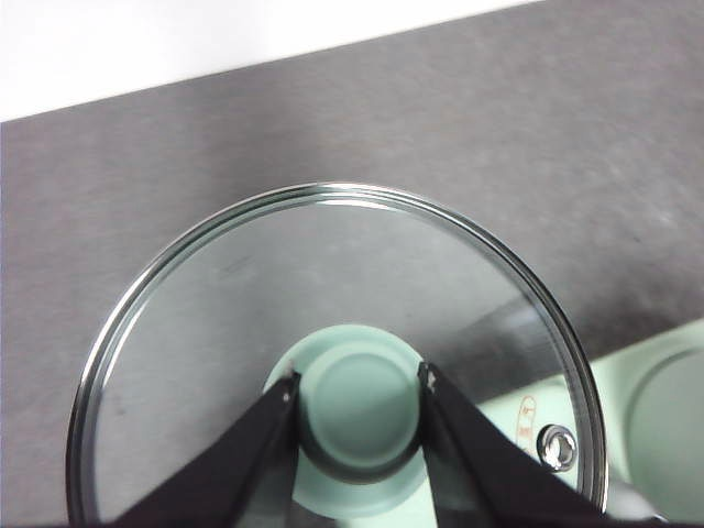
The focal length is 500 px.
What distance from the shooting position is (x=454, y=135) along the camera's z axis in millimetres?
485

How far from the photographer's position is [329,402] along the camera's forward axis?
0.353ft

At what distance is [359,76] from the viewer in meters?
0.502

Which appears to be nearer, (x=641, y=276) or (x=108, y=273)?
(x=108, y=273)

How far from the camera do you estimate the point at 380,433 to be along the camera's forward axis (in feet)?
0.347

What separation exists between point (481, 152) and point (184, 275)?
0.377 meters

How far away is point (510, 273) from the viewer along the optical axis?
16.7 cm

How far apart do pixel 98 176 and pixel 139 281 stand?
1.112 ft

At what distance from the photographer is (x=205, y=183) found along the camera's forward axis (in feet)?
1.465

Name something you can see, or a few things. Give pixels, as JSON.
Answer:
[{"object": "glass lid", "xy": [330, 286]}]

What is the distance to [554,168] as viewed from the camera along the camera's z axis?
1.570 feet

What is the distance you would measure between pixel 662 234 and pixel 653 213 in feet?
0.071

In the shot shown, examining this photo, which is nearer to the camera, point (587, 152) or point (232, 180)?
point (232, 180)

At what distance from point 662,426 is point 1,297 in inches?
19.11

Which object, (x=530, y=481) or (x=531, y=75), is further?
(x=531, y=75)

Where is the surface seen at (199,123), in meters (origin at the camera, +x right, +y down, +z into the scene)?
(-0.150, -0.132, 0.468)

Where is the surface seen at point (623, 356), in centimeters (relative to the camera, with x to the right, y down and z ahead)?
(18.8, 6.6, 35.9)

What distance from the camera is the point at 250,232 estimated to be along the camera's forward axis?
6.74 inches
